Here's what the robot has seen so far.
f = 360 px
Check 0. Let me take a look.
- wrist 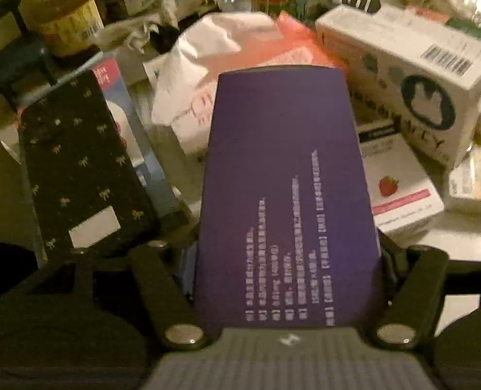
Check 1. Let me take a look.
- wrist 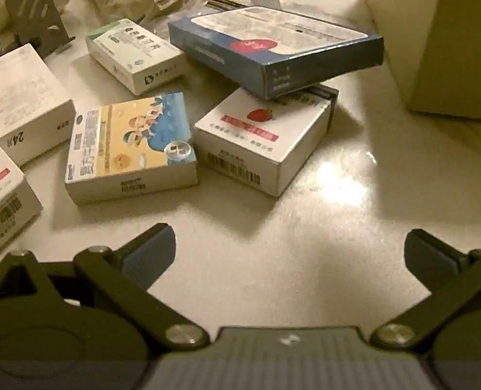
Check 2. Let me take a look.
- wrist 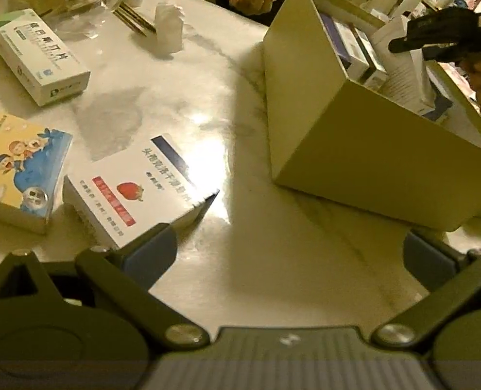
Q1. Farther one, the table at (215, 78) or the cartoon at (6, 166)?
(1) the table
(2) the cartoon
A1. 1

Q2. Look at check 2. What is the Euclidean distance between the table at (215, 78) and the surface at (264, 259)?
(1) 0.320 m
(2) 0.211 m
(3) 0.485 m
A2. 2

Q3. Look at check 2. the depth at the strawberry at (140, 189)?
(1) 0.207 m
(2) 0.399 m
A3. 1

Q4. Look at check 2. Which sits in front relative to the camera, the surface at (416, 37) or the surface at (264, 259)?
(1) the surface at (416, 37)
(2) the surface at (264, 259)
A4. 2

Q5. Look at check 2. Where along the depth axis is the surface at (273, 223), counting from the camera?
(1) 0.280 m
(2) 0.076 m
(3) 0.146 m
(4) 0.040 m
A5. 1

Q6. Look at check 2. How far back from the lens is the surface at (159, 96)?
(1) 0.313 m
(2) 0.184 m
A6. 1

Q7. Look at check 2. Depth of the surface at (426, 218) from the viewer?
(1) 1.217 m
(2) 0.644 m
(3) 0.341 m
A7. 3

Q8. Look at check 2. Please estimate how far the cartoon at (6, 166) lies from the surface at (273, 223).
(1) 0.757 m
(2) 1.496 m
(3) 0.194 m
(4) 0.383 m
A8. 3

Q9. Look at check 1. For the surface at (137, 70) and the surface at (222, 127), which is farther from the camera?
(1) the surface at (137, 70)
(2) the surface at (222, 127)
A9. 1

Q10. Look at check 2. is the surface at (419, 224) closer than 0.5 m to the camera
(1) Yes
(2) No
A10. 1

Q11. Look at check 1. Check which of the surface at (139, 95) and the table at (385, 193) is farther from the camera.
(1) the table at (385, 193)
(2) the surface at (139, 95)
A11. 2

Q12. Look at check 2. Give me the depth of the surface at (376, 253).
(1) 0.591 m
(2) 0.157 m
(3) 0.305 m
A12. 3

